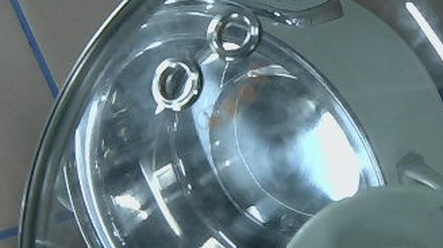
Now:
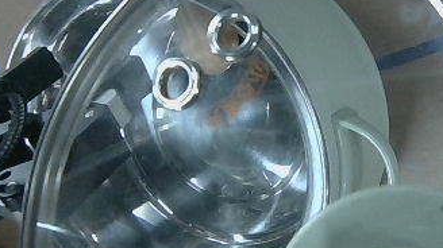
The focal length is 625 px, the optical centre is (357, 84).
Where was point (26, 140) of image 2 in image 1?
moved
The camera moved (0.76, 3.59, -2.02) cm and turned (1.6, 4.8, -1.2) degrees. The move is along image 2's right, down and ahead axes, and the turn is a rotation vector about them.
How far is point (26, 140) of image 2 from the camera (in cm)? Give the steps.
In image 1: it moved, so can't triangulate
Estimated depth ≈ 29.6 cm
